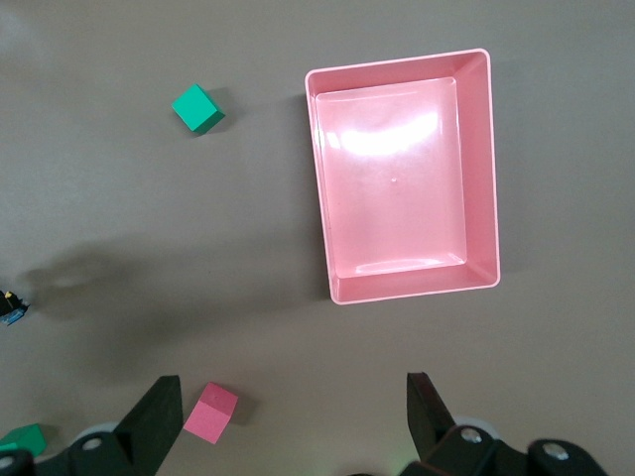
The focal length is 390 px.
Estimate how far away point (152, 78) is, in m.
0.594
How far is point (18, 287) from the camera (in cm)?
65.8
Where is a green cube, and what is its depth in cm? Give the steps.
Pixel: (194, 106)
Opposite edges: (185, 121), (211, 98)
Apparent span = √((211 − 185)² + (121 − 98)²) = 35 px
Real span ≈ 5.2 cm
Depth = focal length × real span / apparent span = 390 × 5.2 / 35 = 57.9 cm
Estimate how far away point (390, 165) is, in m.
0.613
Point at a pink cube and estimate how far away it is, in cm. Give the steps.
Pixel: (208, 420)
Opposite edges: (196, 404), (228, 422)
Apparent span = √((228 − 196)² + (422 − 404)²) = 37 px
Real span ≈ 5.9 cm
Depth = focal length × real span / apparent span = 390 × 5.9 / 37 = 62.2 cm
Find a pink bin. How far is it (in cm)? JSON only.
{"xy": [402, 128], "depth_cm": 60.3}
